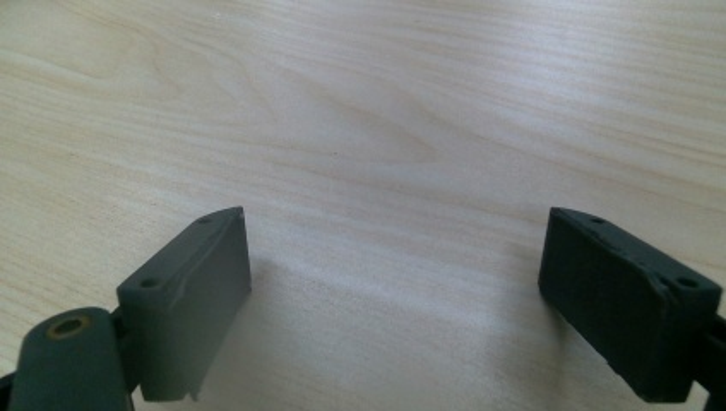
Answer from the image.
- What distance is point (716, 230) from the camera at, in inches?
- about 5 inches
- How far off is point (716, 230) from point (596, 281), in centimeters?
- about 9 centimeters
